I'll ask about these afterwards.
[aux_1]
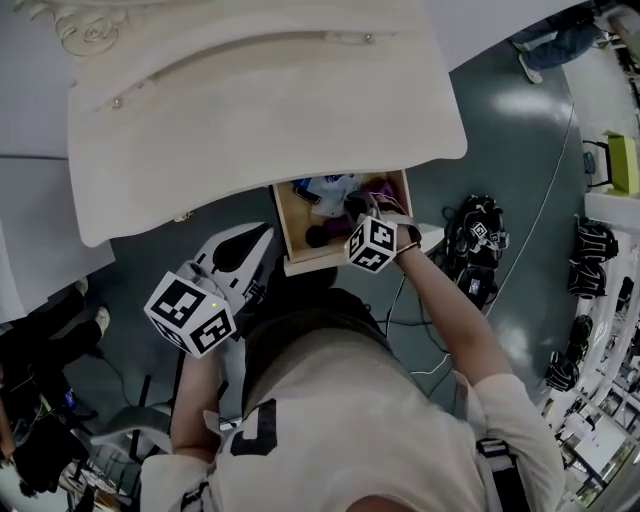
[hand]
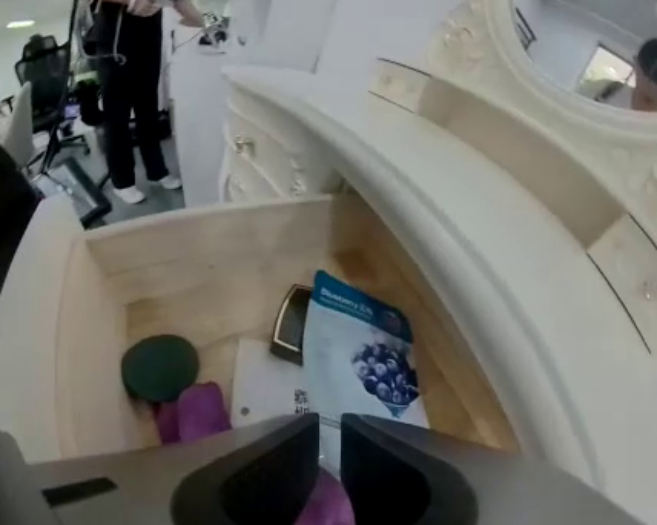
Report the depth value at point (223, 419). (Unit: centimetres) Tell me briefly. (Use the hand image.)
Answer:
The range from the camera to point (223, 419) is 11.8 centimetres.
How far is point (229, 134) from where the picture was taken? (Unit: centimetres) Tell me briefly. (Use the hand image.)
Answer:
Point (229, 134) has a depth from the camera of 40.5 centimetres.
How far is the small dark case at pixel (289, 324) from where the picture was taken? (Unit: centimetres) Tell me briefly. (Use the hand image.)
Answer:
Measured from the camera, the small dark case at pixel (289, 324) is 17.3 centimetres away.
